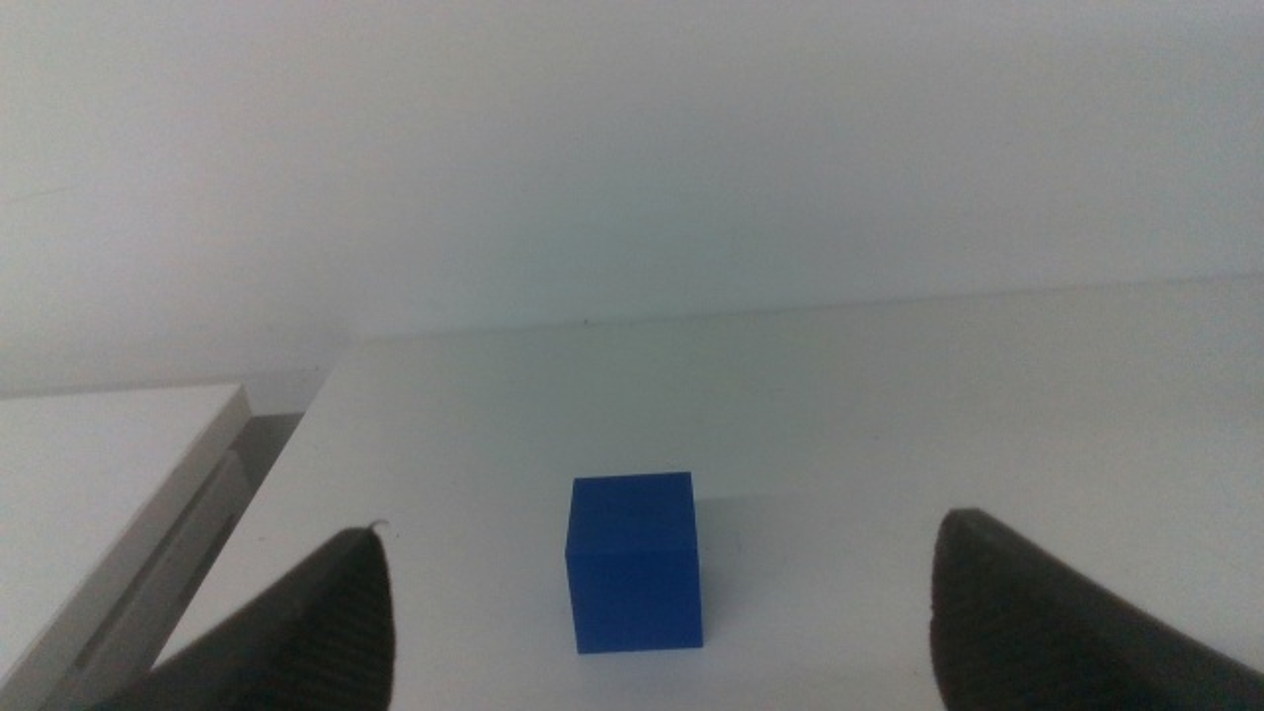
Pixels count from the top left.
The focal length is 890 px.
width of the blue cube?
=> 4.9 centimeters
